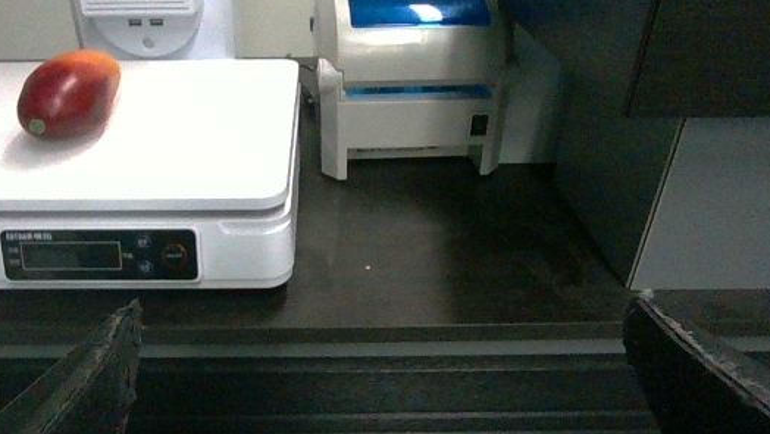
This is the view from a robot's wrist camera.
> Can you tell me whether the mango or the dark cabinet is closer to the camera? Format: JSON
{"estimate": "dark cabinet"}
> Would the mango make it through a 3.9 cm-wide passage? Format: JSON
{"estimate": false}
